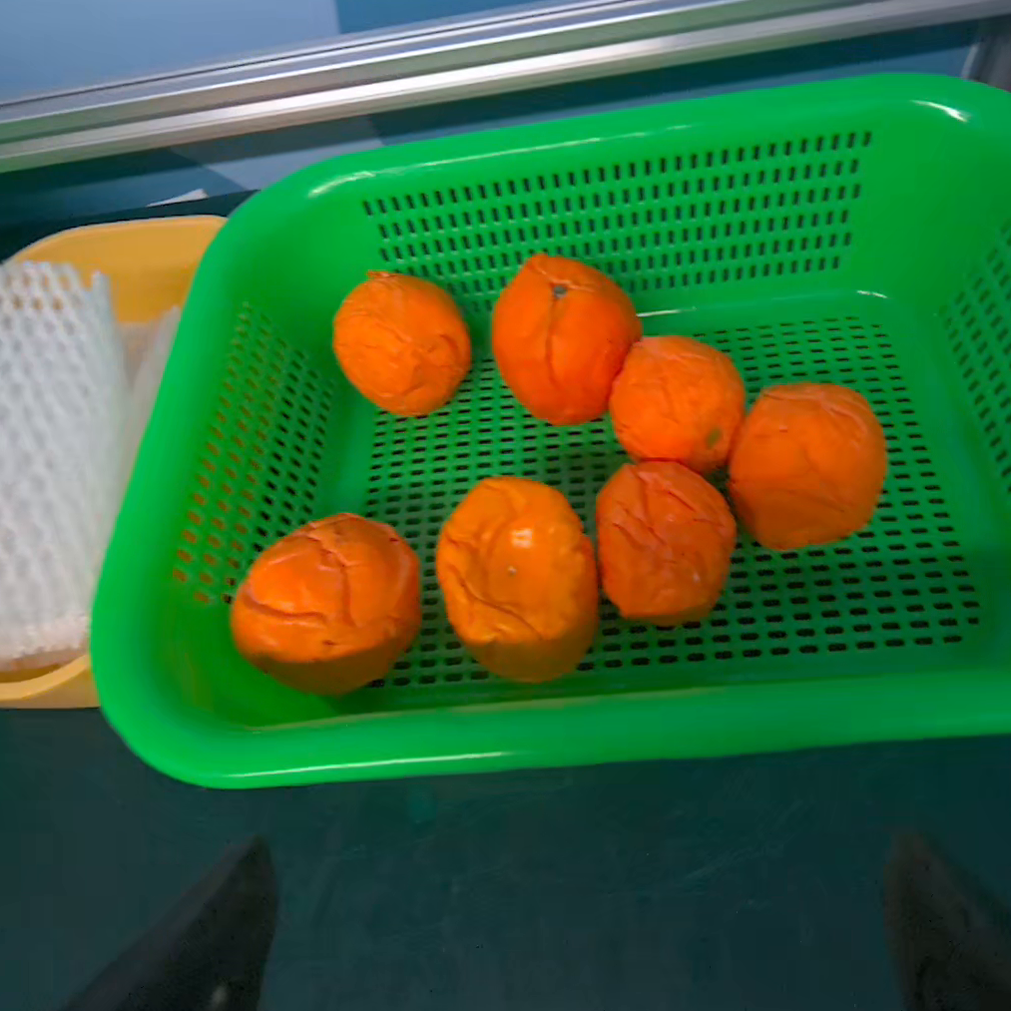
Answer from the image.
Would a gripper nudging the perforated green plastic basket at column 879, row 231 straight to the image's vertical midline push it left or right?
Left.
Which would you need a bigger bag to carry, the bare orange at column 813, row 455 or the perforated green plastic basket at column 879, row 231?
The perforated green plastic basket.
